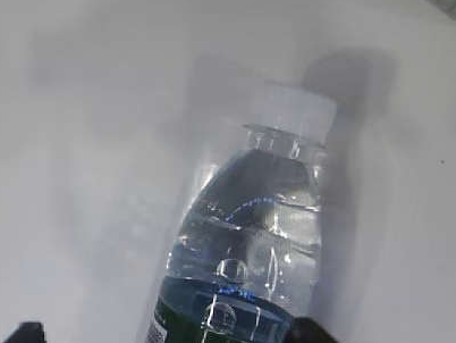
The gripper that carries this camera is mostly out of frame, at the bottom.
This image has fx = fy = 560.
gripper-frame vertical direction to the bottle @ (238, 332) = down
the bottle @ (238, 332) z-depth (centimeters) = 20.6
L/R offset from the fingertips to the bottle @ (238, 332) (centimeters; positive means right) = 3.0
